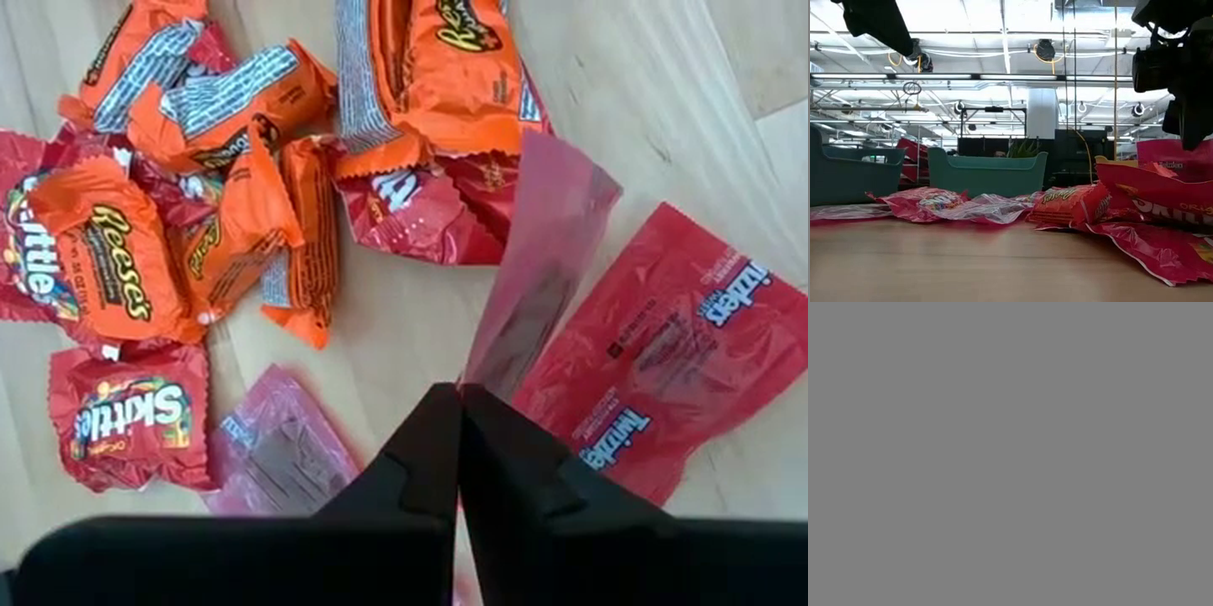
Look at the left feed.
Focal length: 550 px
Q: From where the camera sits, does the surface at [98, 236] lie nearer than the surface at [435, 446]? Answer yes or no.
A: No
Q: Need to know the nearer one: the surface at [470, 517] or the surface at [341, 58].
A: surface at [470, 517]
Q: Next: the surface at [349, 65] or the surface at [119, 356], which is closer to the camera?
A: surface at [349, 65]
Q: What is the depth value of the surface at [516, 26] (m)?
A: 0.168
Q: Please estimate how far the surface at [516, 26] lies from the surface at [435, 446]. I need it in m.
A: 0.145
